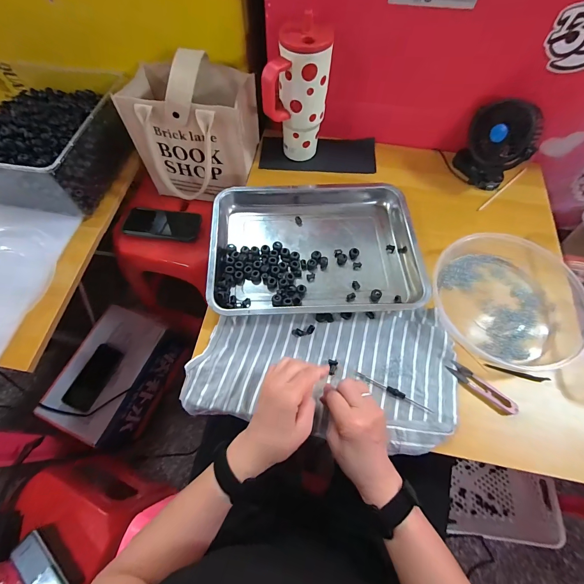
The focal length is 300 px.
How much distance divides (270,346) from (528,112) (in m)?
0.57

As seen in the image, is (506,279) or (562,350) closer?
(562,350)

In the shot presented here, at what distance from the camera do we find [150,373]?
821 mm

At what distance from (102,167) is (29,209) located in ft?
0.54

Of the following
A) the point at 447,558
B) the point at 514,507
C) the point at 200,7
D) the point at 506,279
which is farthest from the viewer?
the point at 200,7

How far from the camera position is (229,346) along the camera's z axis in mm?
471

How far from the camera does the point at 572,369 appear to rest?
1.541 feet

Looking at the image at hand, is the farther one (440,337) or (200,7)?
(200,7)

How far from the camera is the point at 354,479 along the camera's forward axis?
1.187ft

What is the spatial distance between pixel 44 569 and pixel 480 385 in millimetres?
810

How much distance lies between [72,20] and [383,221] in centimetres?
113.3

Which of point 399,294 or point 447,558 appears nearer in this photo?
point 447,558

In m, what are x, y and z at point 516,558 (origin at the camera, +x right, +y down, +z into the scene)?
(0.575, 0.685, 0.802)

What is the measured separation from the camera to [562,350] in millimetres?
483

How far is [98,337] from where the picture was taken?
0.82m

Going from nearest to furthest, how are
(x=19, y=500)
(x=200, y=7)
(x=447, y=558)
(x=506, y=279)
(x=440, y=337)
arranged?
(x=447, y=558) < (x=440, y=337) < (x=506, y=279) < (x=19, y=500) < (x=200, y=7)

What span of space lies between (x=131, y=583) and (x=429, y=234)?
643mm

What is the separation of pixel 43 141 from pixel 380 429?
751 millimetres

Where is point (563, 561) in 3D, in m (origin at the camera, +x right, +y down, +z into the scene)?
(0.686, 0.683, 0.794)

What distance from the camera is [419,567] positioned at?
0.33m

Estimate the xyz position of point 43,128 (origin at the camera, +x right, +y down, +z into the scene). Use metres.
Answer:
(-0.476, -0.312, 0.563)

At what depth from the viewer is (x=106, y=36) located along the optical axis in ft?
3.26

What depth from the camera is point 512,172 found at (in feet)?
2.12
